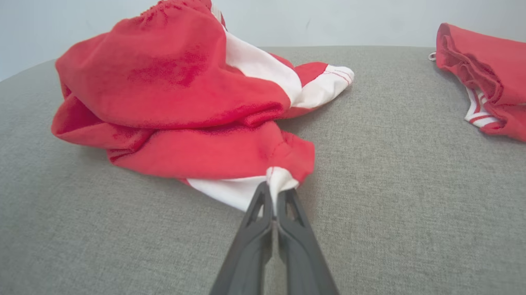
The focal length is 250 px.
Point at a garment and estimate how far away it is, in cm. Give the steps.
Position in the image: (179, 94)
Edge pixels: (157, 175), (225, 25)
Span in the image = √((225 - 157)² + (175 - 25)²) = 165 px
Actual span ≈ 11.5 cm
Distance = focal length · actual span / span in the image = 250 · 11.5 / 165 = 17.4 cm
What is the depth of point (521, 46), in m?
0.24
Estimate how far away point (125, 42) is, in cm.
16.3
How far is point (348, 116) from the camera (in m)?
0.21
